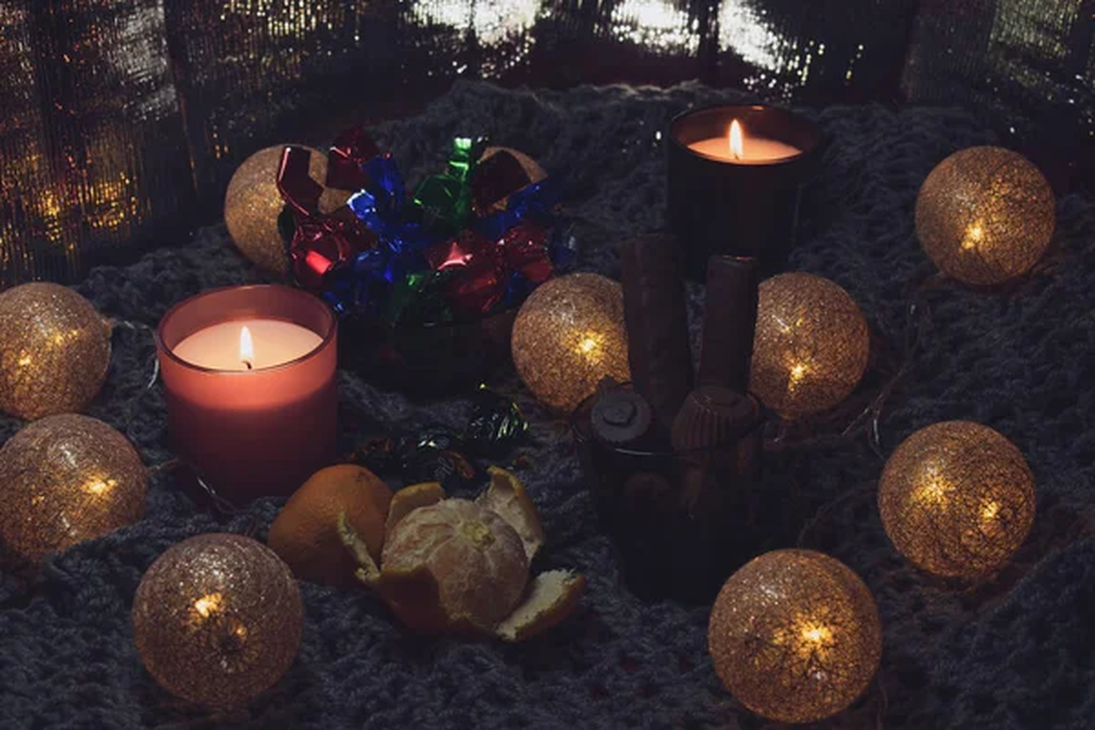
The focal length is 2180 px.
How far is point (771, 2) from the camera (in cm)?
120.8
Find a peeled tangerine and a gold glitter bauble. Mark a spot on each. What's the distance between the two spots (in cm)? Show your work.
Peeled tangerine: pixel (466, 563), depth ≈ 81.0 cm
Gold glitter bauble: pixel (218, 619), depth ≈ 76.7 cm
Difference in the image plane ≈ 8.7 cm
Depth difference = 81.0 - 76.7 = 4.3 cm
Distance = sqrt(difference in the image plane^2 + depth difference^2) = sqrt(8.7^2 + 4.3^2) = 9.7 cm
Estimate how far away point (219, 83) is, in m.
1.121
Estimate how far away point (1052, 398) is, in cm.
92.5
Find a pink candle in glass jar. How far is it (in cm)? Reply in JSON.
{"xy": [250, 387], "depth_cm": 88.8}
